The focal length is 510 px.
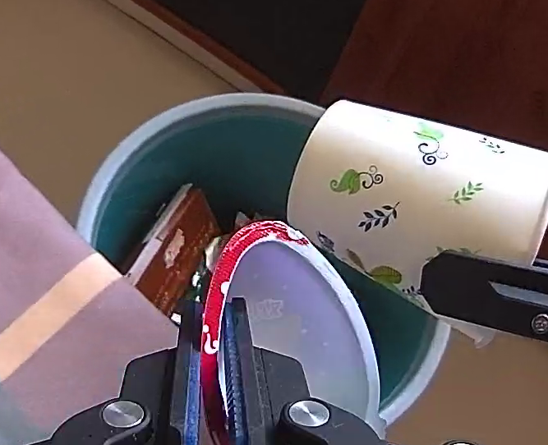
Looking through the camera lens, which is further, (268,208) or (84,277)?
(268,208)

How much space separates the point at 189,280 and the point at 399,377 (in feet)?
0.54

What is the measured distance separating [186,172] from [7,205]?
16.8 centimetres

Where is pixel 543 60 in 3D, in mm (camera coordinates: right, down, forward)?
(320, -180, 507)

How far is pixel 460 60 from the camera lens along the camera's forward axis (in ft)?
1.90

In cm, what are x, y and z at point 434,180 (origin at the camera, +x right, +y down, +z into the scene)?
(4.6, -1.2, 14.0)

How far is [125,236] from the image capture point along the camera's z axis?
331 millimetres

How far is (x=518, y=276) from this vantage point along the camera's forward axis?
0.12 metres

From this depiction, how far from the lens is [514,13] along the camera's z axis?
1.610 ft

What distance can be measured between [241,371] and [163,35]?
957 millimetres

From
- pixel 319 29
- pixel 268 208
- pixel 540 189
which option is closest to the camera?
pixel 540 189

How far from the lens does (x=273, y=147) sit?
36.2 centimetres

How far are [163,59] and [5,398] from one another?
2.812 ft

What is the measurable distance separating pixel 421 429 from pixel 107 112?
746mm

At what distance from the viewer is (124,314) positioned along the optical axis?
19.5cm

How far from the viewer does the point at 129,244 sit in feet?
1.12

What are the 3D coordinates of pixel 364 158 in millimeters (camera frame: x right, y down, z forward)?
(27, -19, 150)

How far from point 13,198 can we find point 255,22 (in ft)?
2.05

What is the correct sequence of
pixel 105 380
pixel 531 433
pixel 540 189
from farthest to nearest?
pixel 531 433
pixel 105 380
pixel 540 189

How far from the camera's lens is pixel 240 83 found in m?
0.89

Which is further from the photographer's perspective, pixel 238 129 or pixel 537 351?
pixel 537 351

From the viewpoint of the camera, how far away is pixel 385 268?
152 mm

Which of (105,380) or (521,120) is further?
(521,120)
